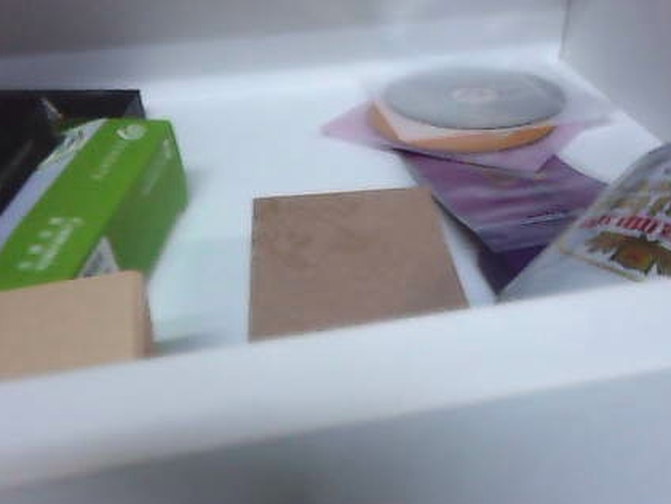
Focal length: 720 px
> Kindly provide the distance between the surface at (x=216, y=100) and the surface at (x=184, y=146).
About 63 mm
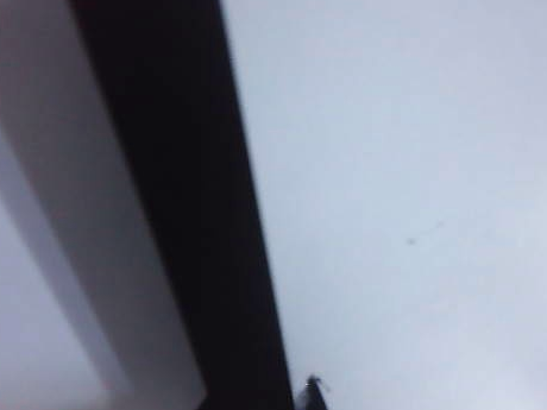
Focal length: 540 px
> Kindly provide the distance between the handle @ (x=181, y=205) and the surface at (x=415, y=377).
About 73 mm
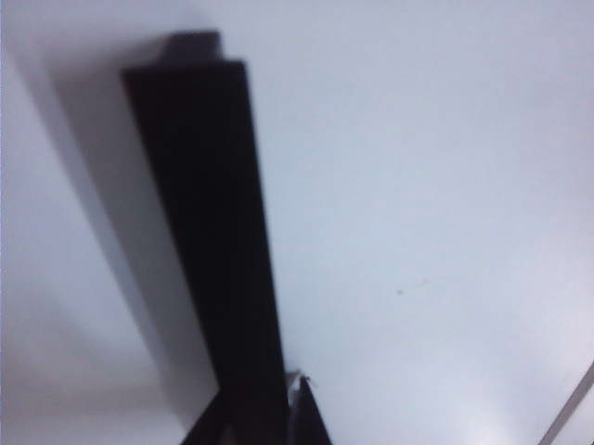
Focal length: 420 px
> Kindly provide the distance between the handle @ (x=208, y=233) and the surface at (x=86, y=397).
About 54 mm
